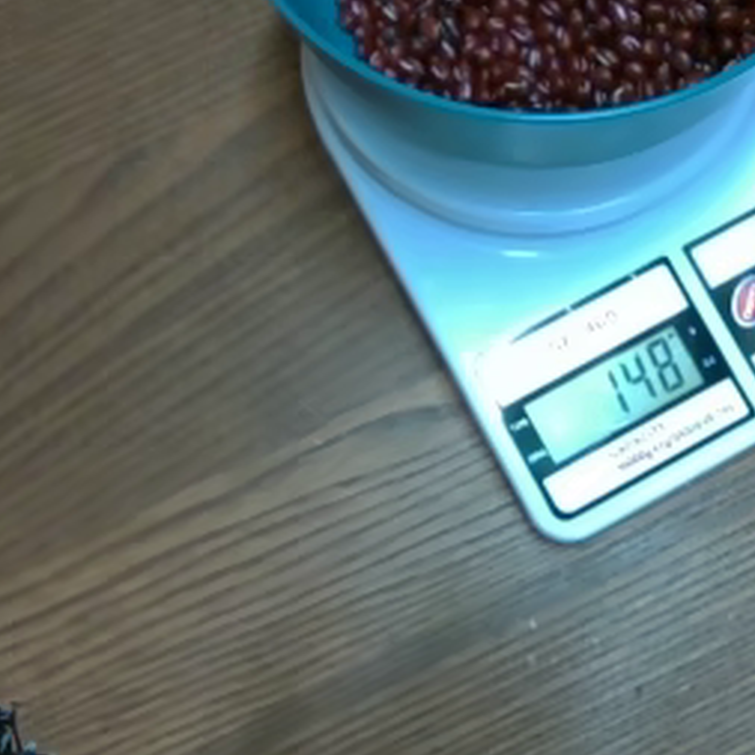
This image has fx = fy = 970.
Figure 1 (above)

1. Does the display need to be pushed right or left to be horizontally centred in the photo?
left
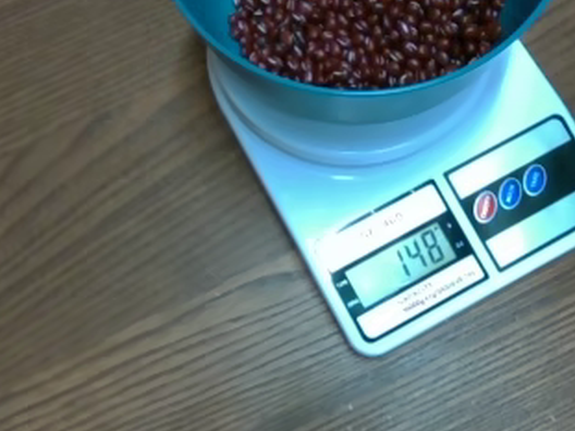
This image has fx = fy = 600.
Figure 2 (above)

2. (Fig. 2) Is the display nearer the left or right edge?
right
